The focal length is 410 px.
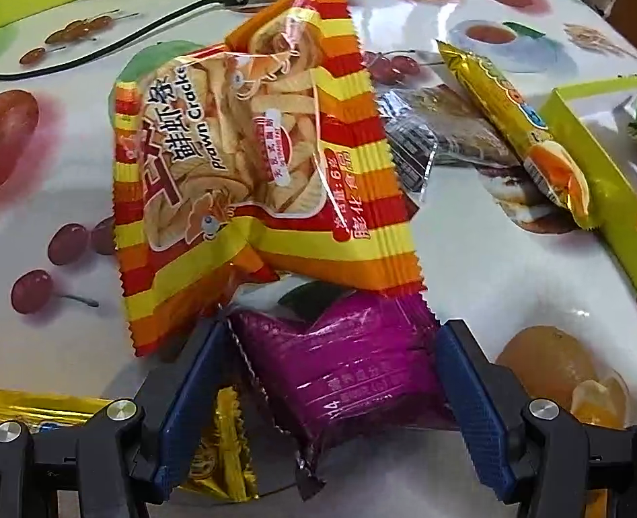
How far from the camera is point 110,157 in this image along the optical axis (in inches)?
6.34

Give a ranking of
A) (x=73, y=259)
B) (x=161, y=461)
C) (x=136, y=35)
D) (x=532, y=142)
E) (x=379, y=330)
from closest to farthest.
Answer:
(x=161, y=461) → (x=379, y=330) → (x=73, y=259) → (x=532, y=142) → (x=136, y=35)

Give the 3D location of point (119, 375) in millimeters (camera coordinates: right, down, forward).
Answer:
(-66, 40, 123)

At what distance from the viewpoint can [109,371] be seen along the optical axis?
0.403ft

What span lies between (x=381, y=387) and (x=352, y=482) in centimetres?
3.9

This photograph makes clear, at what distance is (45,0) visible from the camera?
0.691 feet

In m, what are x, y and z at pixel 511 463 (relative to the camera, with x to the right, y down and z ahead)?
(0.036, 0.040, 0.066)

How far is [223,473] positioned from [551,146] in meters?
0.184

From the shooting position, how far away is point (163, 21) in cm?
20.5

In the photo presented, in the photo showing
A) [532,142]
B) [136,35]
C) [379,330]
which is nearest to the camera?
[379,330]

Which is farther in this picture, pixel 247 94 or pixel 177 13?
pixel 177 13

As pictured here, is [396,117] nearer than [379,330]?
No

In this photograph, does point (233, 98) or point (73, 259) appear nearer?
point (233, 98)

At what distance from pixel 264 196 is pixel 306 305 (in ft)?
0.144

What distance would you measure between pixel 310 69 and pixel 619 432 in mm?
127

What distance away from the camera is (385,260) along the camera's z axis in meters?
0.117

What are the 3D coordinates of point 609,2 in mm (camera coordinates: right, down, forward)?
(692, -589, 653)

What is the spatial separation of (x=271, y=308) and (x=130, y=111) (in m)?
0.084

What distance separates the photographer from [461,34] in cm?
24.3

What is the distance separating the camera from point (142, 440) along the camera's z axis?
0.232 feet

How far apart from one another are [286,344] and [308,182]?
45 millimetres

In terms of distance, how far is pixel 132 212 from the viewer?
0.123 m

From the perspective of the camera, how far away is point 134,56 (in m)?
0.194
